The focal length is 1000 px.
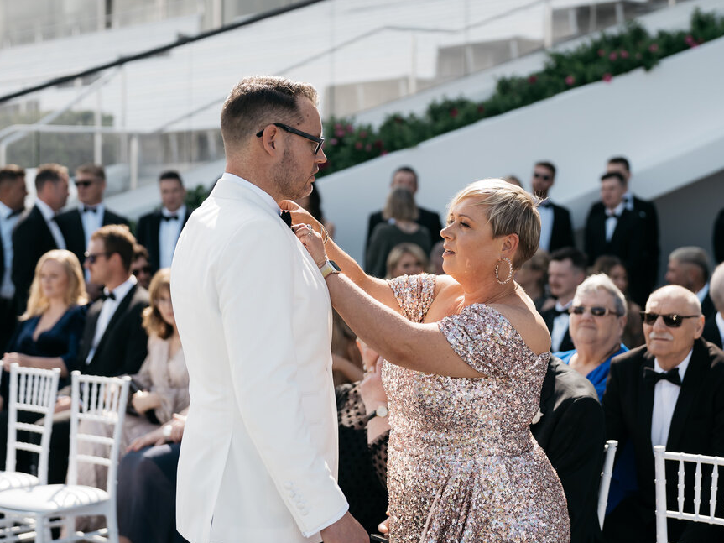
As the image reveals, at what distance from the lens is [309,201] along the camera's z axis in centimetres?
796

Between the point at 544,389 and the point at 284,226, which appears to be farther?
the point at 544,389

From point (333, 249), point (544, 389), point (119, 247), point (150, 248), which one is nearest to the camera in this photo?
point (333, 249)

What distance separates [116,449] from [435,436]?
251cm

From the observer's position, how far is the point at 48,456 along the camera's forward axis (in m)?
5.28

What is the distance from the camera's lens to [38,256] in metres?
7.79

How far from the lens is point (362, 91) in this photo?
10338mm

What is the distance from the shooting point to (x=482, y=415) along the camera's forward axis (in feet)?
8.33

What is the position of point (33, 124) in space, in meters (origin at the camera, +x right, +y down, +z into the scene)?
(-3.13, -1.40, 9.69)

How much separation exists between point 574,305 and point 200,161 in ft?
21.4

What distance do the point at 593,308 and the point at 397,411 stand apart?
1941 millimetres

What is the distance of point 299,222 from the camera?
2.53 m

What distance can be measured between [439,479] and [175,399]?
2.94 meters

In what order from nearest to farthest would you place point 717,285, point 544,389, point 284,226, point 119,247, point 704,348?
point 284,226 → point 544,389 → point 704,348 → point 717,285 → point 119,247

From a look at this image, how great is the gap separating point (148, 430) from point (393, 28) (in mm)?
6087

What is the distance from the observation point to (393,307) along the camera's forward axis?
280 cm

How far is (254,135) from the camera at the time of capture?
7.54 feet

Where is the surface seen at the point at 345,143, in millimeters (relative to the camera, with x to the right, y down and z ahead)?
(-169, -1291, 10184)

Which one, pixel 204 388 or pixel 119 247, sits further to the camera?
pixel 119 247

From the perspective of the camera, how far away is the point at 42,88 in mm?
9792

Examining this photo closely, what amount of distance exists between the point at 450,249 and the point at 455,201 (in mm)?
127

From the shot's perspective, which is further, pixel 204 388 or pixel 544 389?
pixel 544 389

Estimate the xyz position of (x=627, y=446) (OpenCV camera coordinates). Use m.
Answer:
(1.07, 0.71, 4.01)
